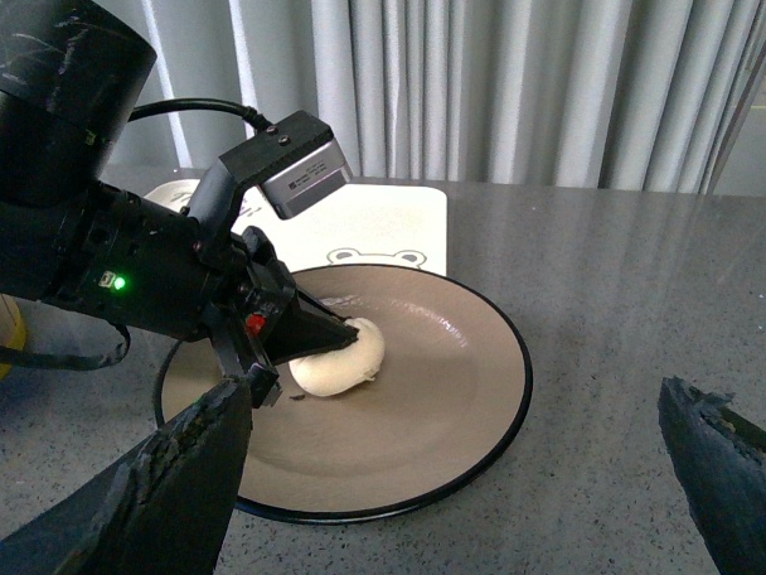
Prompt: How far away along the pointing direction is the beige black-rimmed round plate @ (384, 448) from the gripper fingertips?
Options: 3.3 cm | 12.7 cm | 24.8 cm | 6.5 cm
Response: 12.7 cm

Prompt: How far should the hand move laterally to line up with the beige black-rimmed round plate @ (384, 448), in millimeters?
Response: 19 mm left

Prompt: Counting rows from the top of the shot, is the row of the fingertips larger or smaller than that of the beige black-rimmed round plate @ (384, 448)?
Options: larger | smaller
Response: smaller

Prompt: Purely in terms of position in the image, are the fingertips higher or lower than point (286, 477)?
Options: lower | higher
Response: higher

